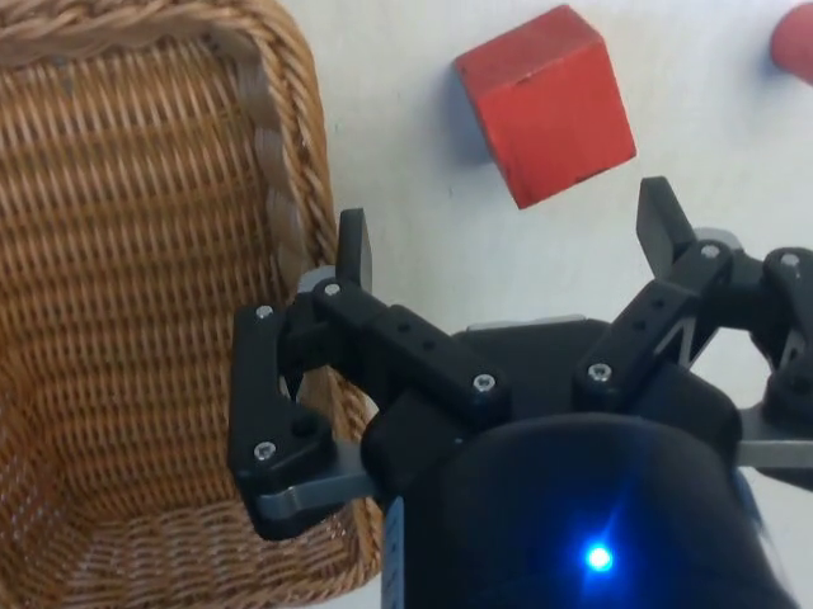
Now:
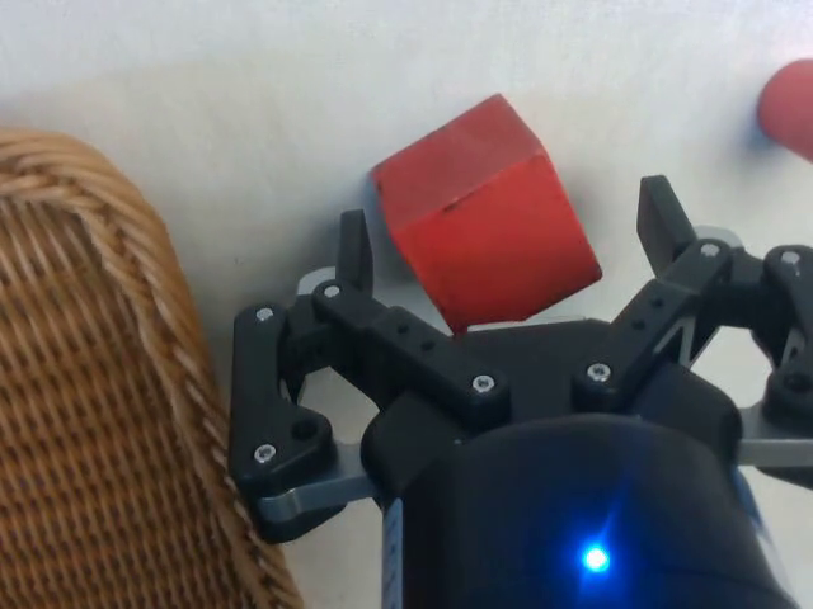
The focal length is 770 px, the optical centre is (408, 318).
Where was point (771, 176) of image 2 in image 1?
[779, 101]
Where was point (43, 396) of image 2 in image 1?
[172, 224]
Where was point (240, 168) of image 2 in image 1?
[352, 46]
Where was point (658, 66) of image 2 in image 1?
out of view
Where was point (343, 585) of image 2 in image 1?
hidden
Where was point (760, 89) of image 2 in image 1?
[775, 24]
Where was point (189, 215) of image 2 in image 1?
hidden
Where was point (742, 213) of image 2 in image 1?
[752, 132]
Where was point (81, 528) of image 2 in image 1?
[184, 346]
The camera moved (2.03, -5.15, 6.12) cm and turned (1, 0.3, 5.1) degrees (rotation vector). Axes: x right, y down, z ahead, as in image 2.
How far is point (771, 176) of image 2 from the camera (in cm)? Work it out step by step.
Match in image 1: (779, 101)
Lens distortion: small
With the camera's turn undone = (779, 101) rotated by (-1, -0.3, -5.1) degrees = (752, 84)
Parallax in y = 84 - 176 = -92 px
Pixels from centre = 84 - 318 = -234 px
Depth = (focal length * move down - pixels from centre * move ahead) / parallax = (770 * (-5.15) - (-234) * 6.12) / (-92) = (-3965.5 - (-1432.08)) / (-92) = -2533.42 / (-92) = 27.5 cm
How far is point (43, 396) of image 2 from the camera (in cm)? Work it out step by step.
Match in image 1: (172, 224)
Lens distortion: small
With the camera's turn undone = (172, 224) rotated by (-1, -0.3, -5.1) degrees = (161, 259)
Parallax in y = 259 - 396 = -137 px
Pixels from centre = 259 - 318 = -59 px
Depth = (focal length * move down - pixels from centre * move ahead) / parallax = (770 * (-5.15) - (-59) * 6.12) / (-137) = (-3965.5 - (-361.08)) / (-137) = -3604.42 / (-137) = 26.3 cm
